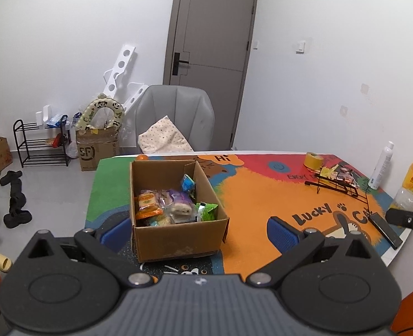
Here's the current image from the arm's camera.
Prompt: Camera-to-cardboard box at pixel x=180, y=236 range, in meters? Round it.
Response: 0.3 m

Prompt: Out of the snacks at pixel x=171, y=206 and the bench at pixel x=257, y=200, which is closer in?
Response: the snacks

Prompt: Distance of the point at x=99, y=34 from the lens, in meters? Round it.
Response: 1.4 m

Prompt: Roughly how far is the bench at pixel x=257, y=200 from the snacks at pixel x=171, y=206 in the actual scene, in meters? Round it.
Response: 0.3 m

